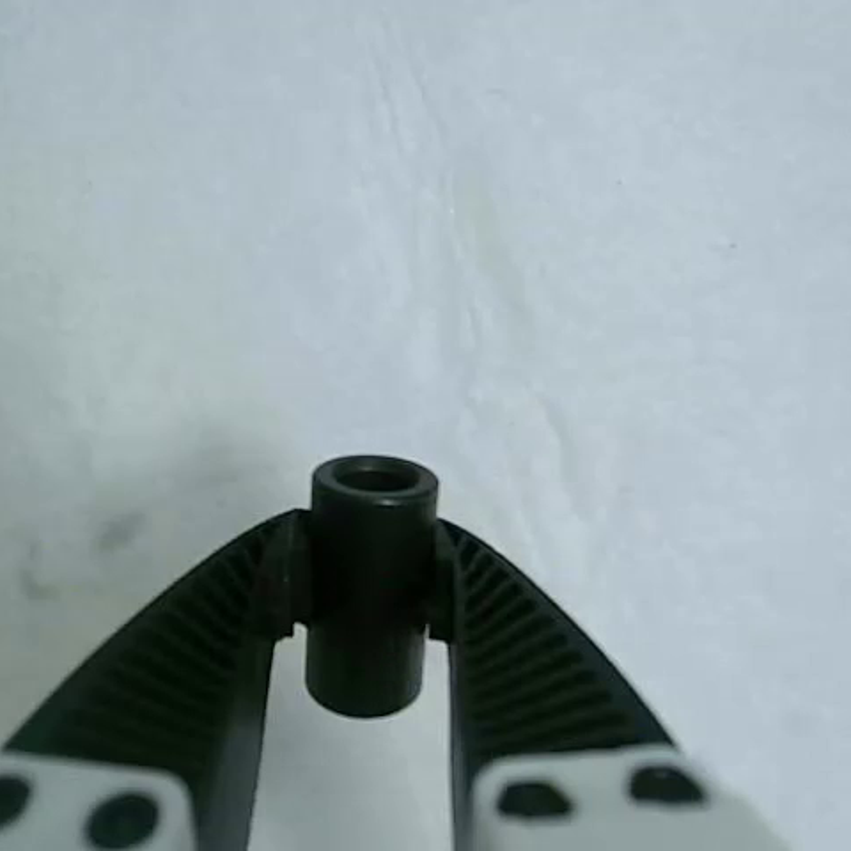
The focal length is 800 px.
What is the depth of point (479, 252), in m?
0.187
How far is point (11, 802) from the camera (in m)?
0.072
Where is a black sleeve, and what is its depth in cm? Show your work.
Location: (374, 587)
Edges: (370, 717), (376, 457)
Size in the image = √((376 − 370)² + (717 − 457)²) = 260 px
Physical size ≈ 4.3 cm
Depth = focal length × physical size / size in the image = 800 × 4.3 / 260 = 13.2 cm
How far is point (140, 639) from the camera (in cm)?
10.0
